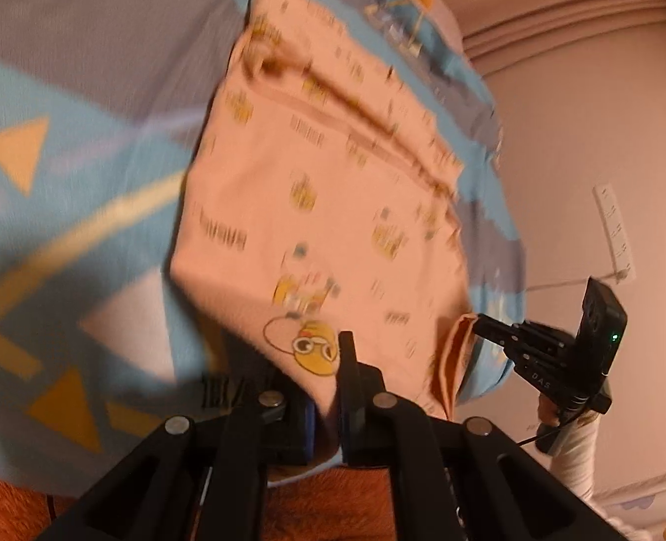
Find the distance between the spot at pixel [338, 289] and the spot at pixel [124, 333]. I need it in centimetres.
12.9 cm
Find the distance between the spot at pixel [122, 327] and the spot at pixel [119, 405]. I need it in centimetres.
3.3 cm
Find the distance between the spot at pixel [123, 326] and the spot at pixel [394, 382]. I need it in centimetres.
18.5 cm
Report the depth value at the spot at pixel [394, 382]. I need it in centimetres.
21.5 cm
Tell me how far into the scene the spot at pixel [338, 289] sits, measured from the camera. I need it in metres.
0.194 m
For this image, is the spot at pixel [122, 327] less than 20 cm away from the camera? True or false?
true
